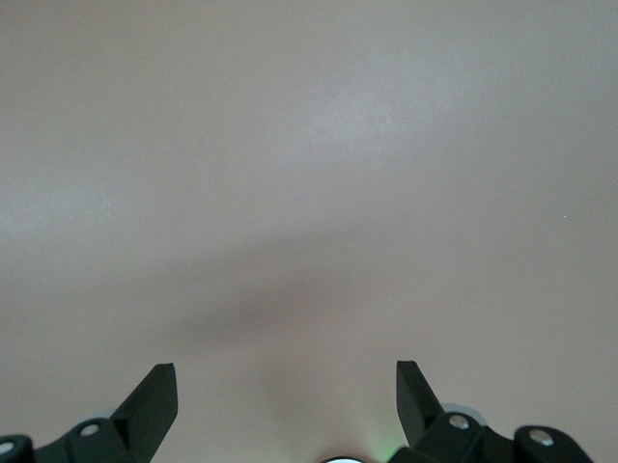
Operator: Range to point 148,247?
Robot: Depth: 64.4 cm.
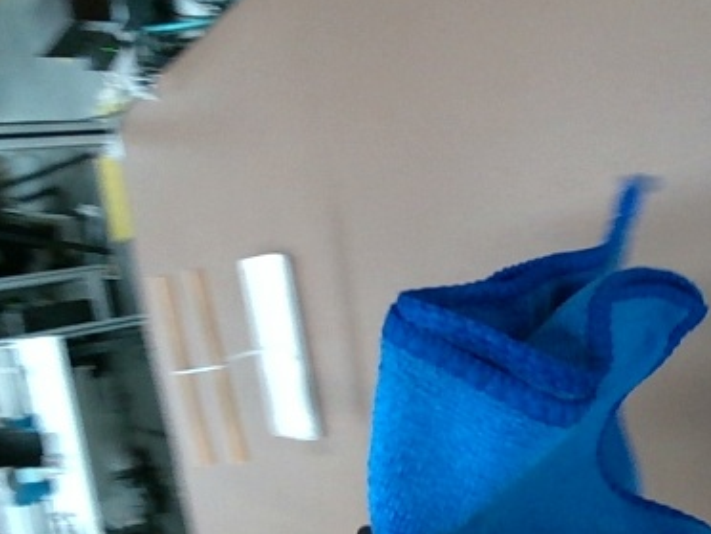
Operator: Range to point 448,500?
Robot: Depth: 14.4 cm.
